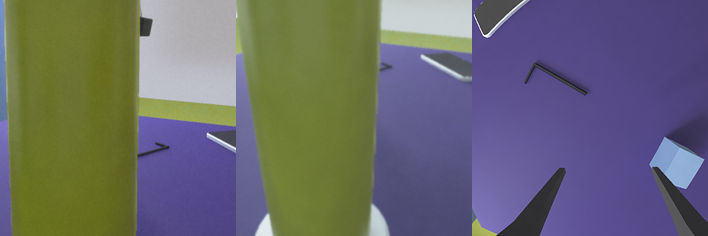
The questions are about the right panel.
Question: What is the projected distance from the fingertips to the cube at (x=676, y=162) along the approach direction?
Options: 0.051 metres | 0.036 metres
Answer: 0.036 metres

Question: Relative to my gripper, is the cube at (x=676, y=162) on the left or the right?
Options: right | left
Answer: right

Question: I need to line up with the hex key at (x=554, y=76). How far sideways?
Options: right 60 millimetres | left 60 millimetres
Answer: left 60 millimetres

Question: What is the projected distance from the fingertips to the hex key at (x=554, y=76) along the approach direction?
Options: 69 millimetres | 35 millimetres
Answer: 69 millimetres

